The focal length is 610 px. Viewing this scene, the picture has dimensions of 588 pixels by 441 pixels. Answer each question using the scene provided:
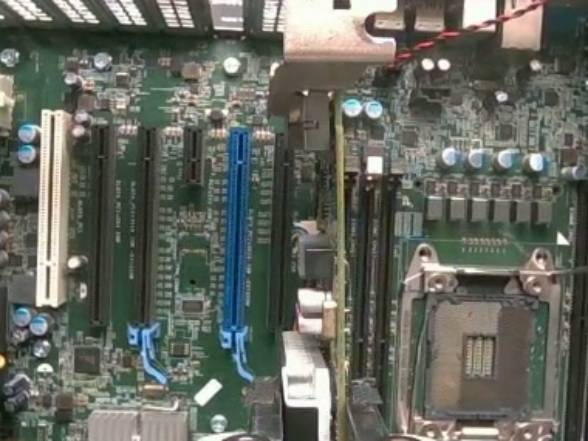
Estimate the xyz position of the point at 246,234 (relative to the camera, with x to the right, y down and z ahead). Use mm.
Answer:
(-22, 6, 278)

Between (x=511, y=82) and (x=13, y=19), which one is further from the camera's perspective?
(x=511, y=82)

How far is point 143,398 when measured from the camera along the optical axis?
0.28m

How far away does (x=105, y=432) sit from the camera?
271mm

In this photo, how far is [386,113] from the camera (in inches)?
11.15

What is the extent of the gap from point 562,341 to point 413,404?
0.08 metres

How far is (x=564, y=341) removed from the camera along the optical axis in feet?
0.96

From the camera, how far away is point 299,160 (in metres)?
0.28

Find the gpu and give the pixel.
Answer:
(336, 300)

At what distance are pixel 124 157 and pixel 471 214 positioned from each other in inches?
6.34

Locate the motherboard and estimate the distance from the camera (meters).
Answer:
(169, 300), 0.278 meters

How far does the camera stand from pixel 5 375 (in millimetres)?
269

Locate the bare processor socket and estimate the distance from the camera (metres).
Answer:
[474,355], 0.289 metres

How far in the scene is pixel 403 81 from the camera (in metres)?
0.28

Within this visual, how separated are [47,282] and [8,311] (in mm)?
28

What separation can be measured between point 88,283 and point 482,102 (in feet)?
0.65

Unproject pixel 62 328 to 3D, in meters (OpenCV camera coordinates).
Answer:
(-0.106, 0.049, 0.274)

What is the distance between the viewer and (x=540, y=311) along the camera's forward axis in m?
0.29
